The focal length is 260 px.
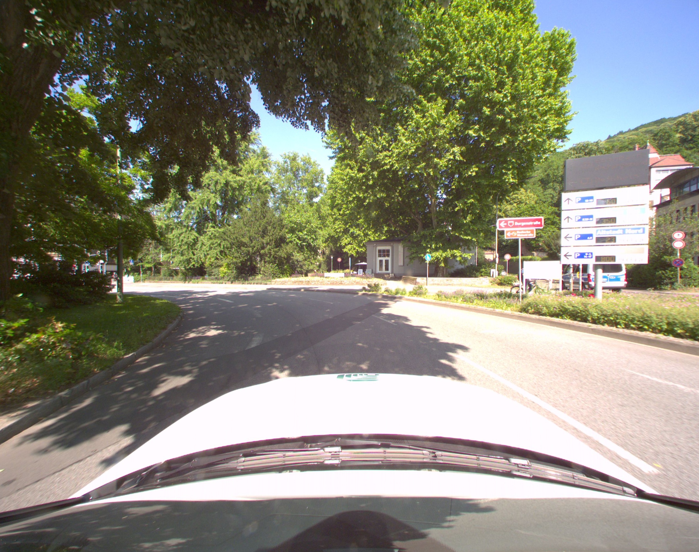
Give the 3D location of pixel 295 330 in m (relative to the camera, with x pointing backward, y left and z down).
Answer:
(-7.30, 1.63, 1.53)

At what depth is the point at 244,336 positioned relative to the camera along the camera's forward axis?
263 inches

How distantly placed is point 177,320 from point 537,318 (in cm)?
1128

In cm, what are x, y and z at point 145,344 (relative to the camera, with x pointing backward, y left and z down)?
(-547, 437, 144)

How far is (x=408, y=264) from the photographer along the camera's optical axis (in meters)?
37.1

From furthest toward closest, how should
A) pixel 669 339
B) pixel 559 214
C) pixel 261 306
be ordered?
pixel 261 306, pixel 559 214, pixel 669 339

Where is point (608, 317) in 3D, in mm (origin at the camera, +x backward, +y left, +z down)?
(-6503, -6316, 1055)

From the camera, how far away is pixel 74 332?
152 inches

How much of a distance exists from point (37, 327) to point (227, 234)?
29.8 metres

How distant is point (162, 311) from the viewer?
9.93 m

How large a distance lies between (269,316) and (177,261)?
34.5m

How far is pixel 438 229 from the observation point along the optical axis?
27.8 meters

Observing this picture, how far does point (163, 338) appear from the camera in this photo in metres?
6.37

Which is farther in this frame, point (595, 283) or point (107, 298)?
point (595, 283)

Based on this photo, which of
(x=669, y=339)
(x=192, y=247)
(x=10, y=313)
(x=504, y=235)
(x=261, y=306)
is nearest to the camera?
(x=10, y=313)

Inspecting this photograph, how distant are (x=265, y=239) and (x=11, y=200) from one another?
28872mm

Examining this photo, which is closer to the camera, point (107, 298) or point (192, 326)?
point (192, 326)

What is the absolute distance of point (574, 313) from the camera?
24.0ft

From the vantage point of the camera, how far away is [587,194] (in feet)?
27.7

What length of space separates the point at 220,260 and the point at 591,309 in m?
38.0

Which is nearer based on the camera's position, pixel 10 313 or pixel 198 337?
pixel 10 313

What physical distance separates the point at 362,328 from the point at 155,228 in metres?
12.7

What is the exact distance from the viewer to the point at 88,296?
12.7 meters
